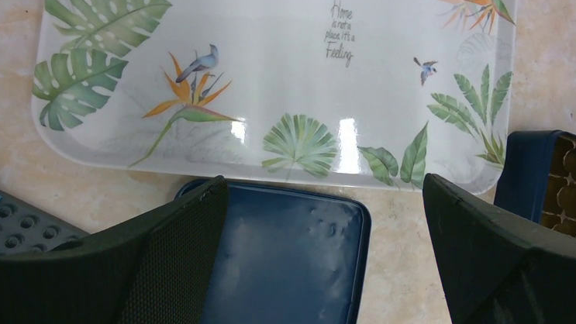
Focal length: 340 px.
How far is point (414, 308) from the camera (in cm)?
36.5
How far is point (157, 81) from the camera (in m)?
0.278
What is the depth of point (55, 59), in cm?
25.3
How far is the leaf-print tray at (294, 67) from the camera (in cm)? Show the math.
Physical size ≈ 46.4 cm
Opposite edges: (38, 51), (511, 74)
Size in pixels = √((511 − 38)² + (74 − 51)²) = 474 px
Distance from the camera = focal length × physical size / size in pixels = 340 × 46.4 / 474 = 33.3 cm
